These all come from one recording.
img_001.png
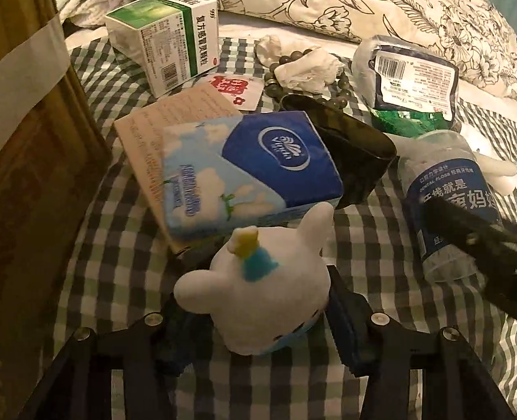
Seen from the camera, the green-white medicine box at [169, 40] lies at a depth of 162 mm.
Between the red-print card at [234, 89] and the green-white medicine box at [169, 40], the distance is 72 mm.
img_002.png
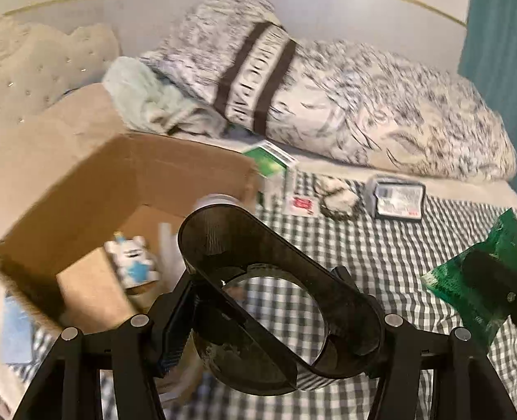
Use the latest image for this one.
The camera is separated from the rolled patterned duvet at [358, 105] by 517 mm.
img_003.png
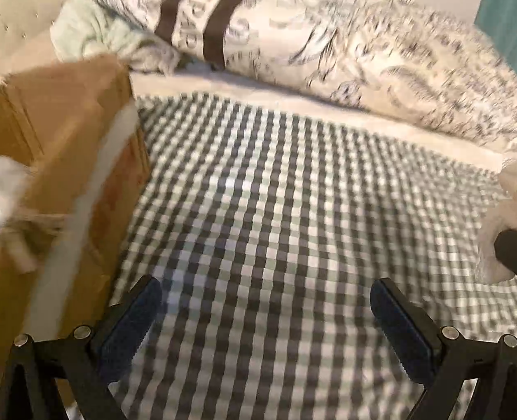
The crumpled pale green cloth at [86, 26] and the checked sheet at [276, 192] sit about 544 mm from each other.
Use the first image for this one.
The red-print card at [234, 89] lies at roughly 198 mm from the camera.
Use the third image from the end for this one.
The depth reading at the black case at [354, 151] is 125 mm.
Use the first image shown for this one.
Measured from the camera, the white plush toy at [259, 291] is 72 mm away.
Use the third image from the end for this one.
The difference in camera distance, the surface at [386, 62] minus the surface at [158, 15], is 56 mm.
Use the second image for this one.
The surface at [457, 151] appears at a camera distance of 519 mm.
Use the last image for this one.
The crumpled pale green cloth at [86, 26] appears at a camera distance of 341 mm.
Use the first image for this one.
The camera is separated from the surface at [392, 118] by 195 mm.
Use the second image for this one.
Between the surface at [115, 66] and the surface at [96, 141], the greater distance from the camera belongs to the surface at [115, 66].
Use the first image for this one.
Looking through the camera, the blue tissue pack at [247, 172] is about 97 mm away.
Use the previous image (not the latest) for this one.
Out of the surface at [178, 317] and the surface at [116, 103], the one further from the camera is the surface at [116, 103].
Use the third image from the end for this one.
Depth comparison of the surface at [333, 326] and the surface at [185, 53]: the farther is the surface at [185, 53].
